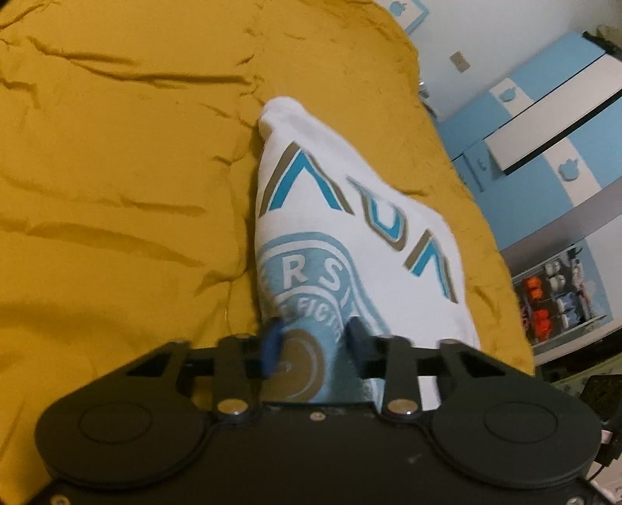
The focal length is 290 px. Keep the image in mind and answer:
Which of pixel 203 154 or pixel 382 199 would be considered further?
pixel 382 199

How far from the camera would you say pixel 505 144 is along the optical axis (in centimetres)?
135.6

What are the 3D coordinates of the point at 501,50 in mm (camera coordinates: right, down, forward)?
(1205, -1358, 1260)

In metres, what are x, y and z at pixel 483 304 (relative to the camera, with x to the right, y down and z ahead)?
(0.257, 0.077, 0.397)

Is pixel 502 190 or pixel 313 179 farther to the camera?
pixel 502 190

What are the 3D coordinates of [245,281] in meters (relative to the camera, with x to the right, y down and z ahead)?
(-0.043, 0.015, 0.165)

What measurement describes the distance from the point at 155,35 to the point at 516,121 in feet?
6.094

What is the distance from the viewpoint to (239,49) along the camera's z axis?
307 mm

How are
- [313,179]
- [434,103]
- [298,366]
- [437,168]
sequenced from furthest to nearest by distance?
[434,103], [437,168], [313,179], [298,366]

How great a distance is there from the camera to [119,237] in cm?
12.1

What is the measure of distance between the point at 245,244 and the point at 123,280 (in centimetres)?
8.1

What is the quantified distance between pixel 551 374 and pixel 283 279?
154.73 inches

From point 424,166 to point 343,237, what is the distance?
17.15 inches

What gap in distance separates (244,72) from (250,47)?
9.3 centimetres

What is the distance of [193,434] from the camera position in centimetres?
5.1

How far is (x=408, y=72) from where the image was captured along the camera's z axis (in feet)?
3.653

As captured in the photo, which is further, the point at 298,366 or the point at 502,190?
the point at 502,190

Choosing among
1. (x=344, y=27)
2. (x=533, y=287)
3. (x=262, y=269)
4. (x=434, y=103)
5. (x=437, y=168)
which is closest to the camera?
(x=262, y=269)

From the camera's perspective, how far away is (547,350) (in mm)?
1205

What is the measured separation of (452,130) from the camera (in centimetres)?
173.2

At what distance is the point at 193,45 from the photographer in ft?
0.808

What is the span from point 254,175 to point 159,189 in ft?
0.258

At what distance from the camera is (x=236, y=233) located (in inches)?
6.97
